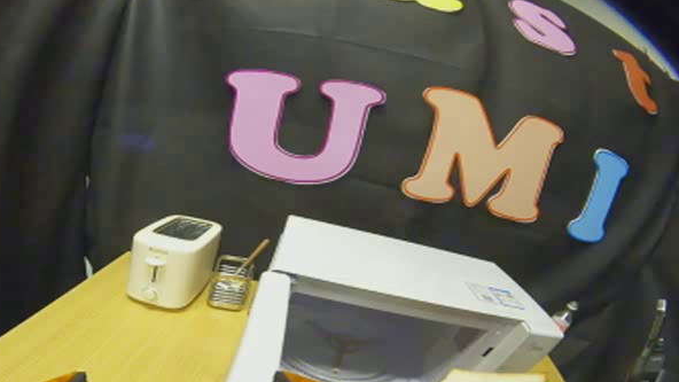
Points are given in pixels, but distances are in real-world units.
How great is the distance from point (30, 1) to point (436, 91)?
2.578ft

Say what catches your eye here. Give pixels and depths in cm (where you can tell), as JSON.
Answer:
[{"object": "white toaster", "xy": [173, 259], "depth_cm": 54.2}, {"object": "white microwave", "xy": [403, 298], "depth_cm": 36.8}, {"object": "small wire utensil holder", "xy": [233, 285]}]

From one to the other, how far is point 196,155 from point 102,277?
356 mm

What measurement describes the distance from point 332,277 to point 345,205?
0.392m

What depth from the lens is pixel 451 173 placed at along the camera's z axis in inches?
29.76

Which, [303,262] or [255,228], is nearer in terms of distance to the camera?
[303,262]

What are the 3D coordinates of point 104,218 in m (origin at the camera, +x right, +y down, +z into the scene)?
(-0.529, 0.062, 0.708)

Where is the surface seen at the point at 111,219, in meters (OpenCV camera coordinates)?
(-0.513, 0.066, 0.713)

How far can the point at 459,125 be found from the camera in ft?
2.438

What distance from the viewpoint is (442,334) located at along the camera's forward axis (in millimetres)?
535

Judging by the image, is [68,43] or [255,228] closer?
[68,43]

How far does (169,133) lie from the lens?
711 millimetres

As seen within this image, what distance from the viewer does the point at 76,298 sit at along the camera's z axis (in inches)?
19.21

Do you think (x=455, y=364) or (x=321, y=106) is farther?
(x=321, y=106)

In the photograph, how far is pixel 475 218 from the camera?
30.67 inches

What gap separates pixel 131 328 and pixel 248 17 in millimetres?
732

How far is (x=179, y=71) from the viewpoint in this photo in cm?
69.7

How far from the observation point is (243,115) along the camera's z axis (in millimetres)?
722
